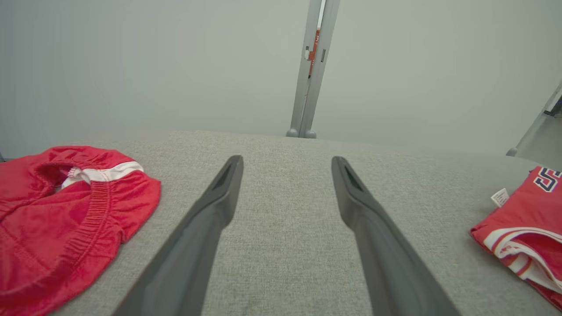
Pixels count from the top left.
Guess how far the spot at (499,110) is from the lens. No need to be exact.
Around 79 cm.
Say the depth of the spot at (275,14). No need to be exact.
Around 56 cm.
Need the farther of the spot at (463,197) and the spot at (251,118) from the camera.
The spot at (251,118).
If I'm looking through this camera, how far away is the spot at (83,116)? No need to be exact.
Around 64 cm.
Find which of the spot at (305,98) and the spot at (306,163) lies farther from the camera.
The spot at (305,98).
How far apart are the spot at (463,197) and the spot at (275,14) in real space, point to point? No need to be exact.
Around 57 cm.
